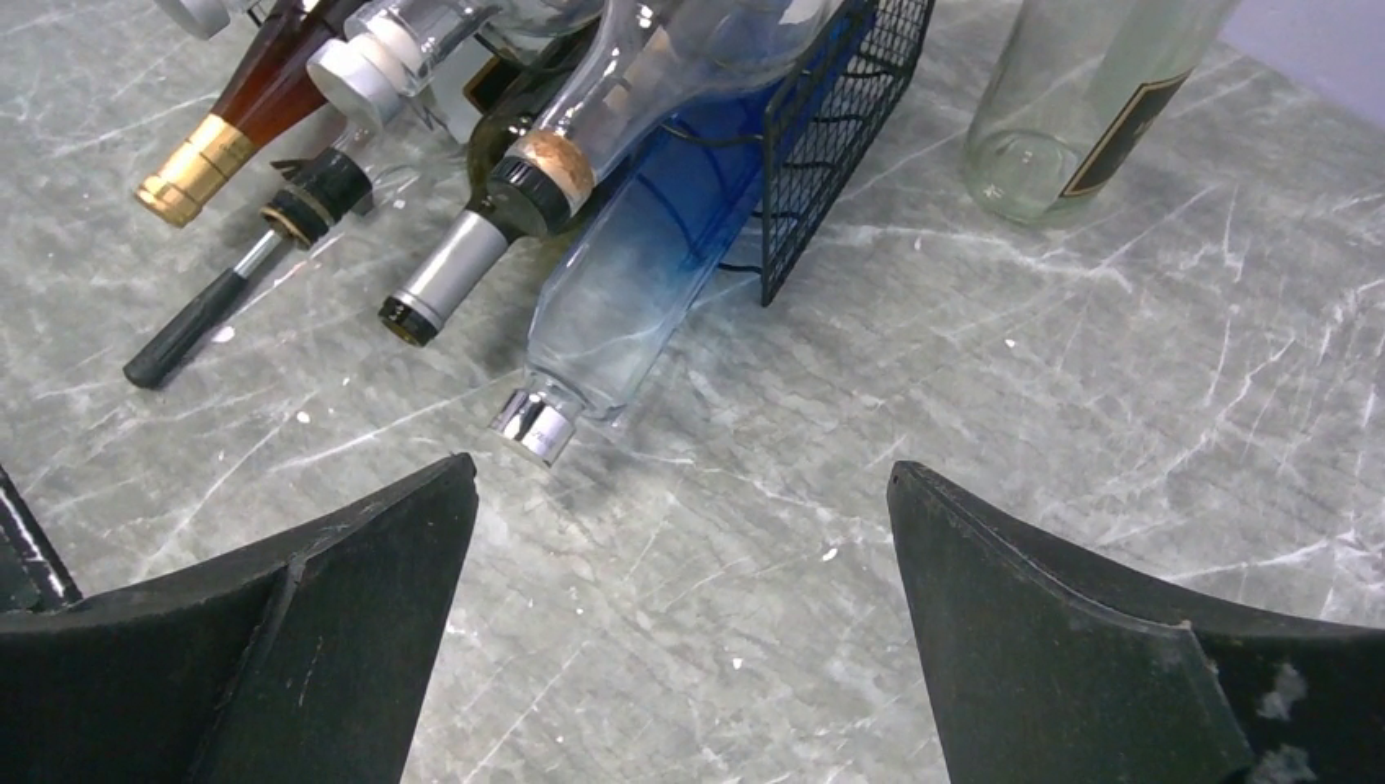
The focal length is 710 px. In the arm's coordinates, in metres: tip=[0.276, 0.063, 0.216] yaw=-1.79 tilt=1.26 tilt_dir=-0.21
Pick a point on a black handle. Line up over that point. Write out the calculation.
Black handle: at (165, 350)
Going straight down, the gripper lands at: (713, 593)
Gap right in the picture ≈ -0.306 m
Gap up in the picture ≈ 0.132 m
Picture right, in the arm's axes = (cos(yaw), sin(yaw)) = (cos(-1.79), sin(-1.79)) = (-0.217, -0.976)
Picture up, in the arm's axes = (-sin(yaw), cos(yaw)) = (0.976, -0.217)
Move = gap right * picture right + gap up * picture up = -0.306 * (-0.217, -0.976) + 0.132 * (0.976, -0.217) = (0.195, 0.270) m
New position = tip + move = (0.276, 0.063) + (0.195, 0.270) = (0.471, 0.333) m
Distance to move = sqrt(0.195^2 + 0.270^2) = 0.333 m
Lined up before the move (within 0.02 m)? 0.333 >= 0.02, so no
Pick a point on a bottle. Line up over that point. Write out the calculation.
Bottle: at (1098, 61)
Going straight down, the gripper lands at: (713, 593)
Gap right in the picture ≈ 0.175 m
Gap up in the picture ≈ 0.211 m
Picture right, in the arm's axes = (cos(yaw), sin(yaw)) = (cos(-1.79), sin(-1.79)) = (-0.217, -0.976)
Picture up, in the arm's axes = (-sin(yaw), cos(yaw)) = (0.976, -0.217)
Move = gap right * picture right + gap up * picture up = 0.175 * (-0.217, -0.976) + 0.211 * (0.976, -0.217) = (0.168, -0.217) m
New position = tip + move = (0.276, 0.063) + (0.168, -0.217) = (0.444, -0.154) m
Distance to move = sqrt(0.168^2 + (-0.217)^2) = 0.274 m
Lined up before the move (within 0.02 m)? 0.274 >= 0.02, so no
